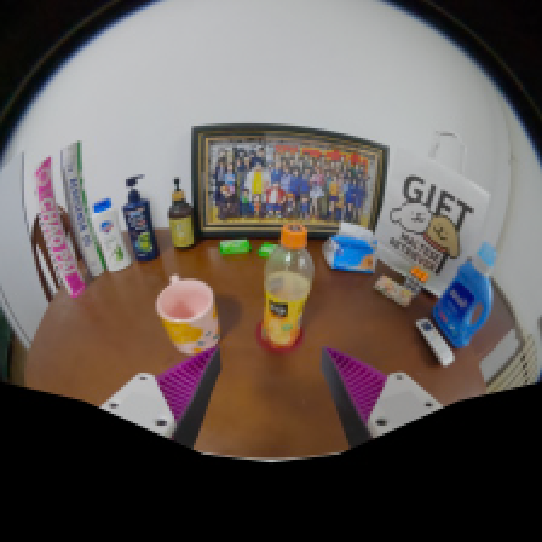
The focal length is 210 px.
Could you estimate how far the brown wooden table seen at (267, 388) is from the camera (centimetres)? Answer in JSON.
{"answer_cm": 29.4}
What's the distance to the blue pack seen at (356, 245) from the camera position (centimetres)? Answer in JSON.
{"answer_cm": 52.8}
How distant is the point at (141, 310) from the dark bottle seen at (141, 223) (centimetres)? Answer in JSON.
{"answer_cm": 23.0}
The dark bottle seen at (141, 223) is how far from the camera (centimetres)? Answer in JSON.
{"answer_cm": 46.7}
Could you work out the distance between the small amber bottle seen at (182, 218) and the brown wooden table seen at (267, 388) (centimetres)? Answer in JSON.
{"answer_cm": 46.6}
